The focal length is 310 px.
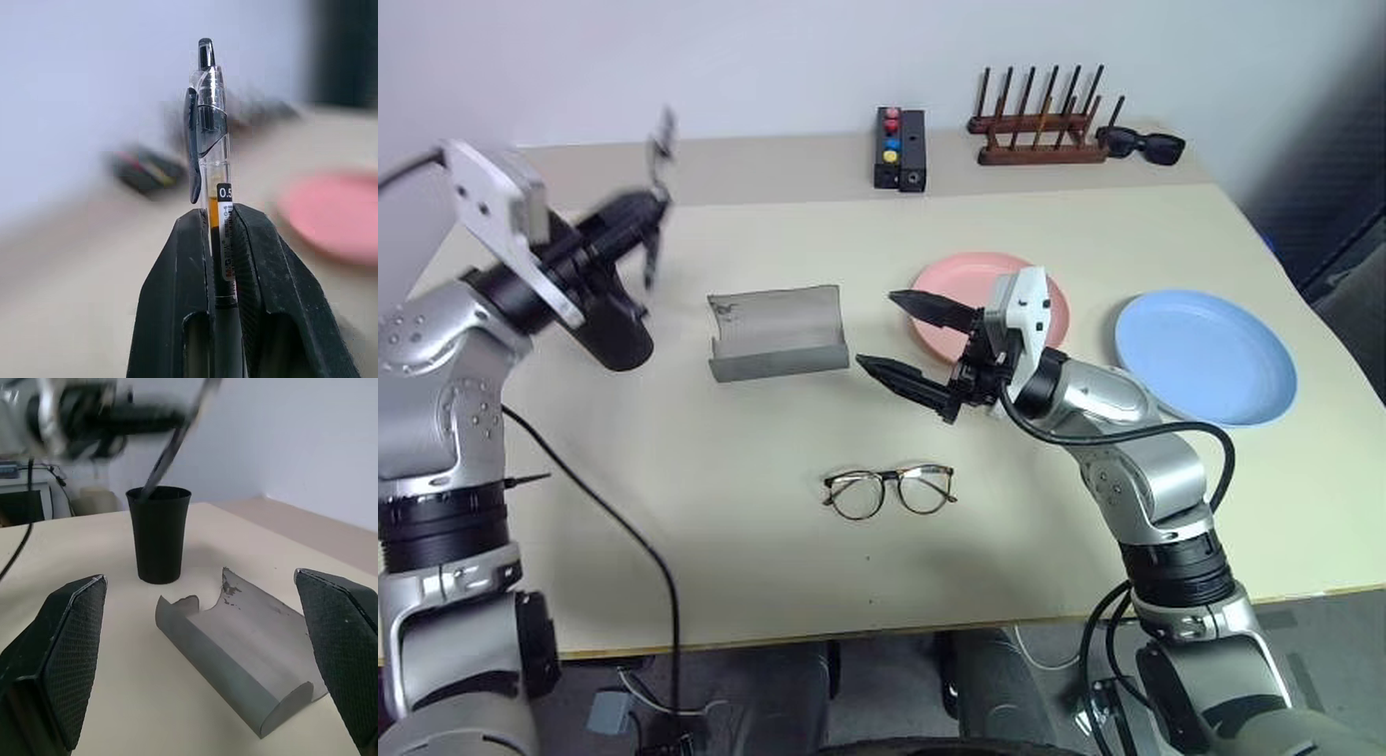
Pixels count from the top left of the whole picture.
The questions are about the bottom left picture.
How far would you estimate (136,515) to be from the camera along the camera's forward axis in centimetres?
37.1

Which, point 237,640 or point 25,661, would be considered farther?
point 237,640

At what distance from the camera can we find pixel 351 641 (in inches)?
2.85

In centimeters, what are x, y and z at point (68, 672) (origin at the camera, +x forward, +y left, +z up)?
(6.6, 2.6, -2.3)

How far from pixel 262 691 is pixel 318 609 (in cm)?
15.9

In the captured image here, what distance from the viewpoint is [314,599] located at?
0.298 feet

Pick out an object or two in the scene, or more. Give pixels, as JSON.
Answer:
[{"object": "black cup", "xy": [158, 535]}]

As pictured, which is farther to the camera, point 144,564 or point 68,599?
point 144,564

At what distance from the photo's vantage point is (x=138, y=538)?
1.282 feet

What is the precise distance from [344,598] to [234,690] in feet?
0.615

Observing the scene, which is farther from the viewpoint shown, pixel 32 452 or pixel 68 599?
pixel 32 452

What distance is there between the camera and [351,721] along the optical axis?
0.073m

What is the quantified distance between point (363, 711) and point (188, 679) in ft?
0.698

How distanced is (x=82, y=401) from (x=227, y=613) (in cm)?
25.4

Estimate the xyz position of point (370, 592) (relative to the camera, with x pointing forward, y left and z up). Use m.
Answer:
(0.077, -0.043, -0.006)

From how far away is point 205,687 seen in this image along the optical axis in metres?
0.260

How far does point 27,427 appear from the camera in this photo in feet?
0.809

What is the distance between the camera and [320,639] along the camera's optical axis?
8.6 centimetres
